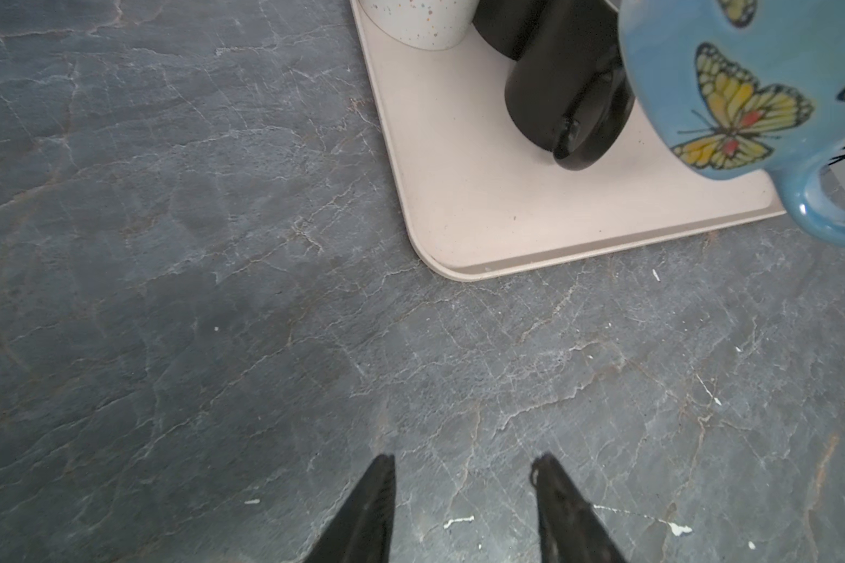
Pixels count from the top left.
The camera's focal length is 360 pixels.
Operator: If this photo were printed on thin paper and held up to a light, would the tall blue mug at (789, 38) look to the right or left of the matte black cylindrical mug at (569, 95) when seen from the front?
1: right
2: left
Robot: 1: right
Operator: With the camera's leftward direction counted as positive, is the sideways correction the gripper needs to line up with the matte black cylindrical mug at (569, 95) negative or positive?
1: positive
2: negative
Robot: 2: negative
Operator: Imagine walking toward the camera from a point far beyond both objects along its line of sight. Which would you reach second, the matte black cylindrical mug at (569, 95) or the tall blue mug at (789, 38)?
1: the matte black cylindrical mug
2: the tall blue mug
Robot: 2: the tall blue mug
